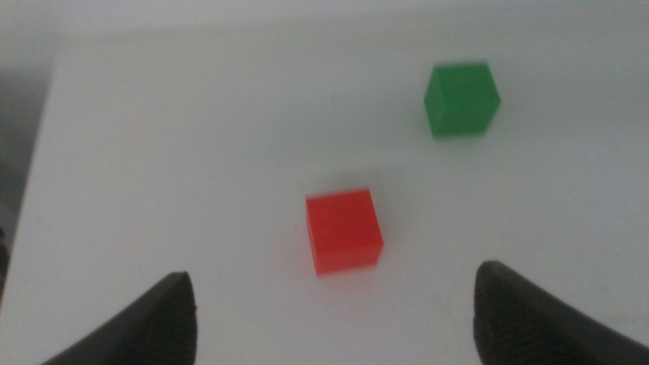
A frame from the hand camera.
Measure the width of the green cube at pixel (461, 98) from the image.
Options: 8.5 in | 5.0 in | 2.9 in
2.9 in
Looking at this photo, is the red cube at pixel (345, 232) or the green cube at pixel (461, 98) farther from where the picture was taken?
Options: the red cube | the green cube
the green cube
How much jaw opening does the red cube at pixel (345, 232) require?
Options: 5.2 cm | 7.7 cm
5.2 cm
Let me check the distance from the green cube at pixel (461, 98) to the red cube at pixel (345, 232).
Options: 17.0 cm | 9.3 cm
17.0 cm
